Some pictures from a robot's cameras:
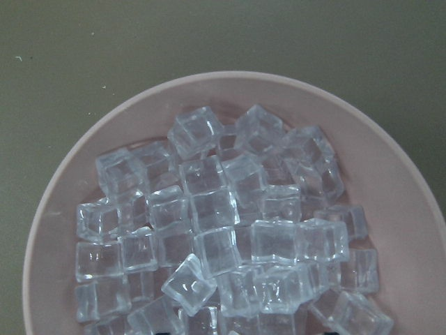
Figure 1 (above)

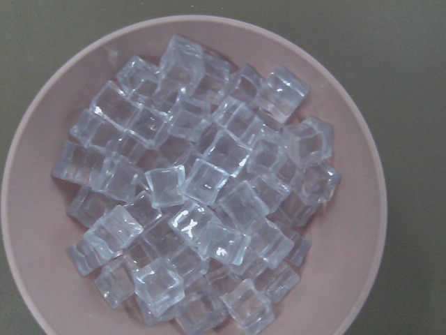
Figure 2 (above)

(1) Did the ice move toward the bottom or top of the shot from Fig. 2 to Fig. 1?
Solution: bottom
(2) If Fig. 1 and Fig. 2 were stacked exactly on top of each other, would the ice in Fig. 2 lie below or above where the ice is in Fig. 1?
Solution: above
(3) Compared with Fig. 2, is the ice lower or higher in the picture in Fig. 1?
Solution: lower
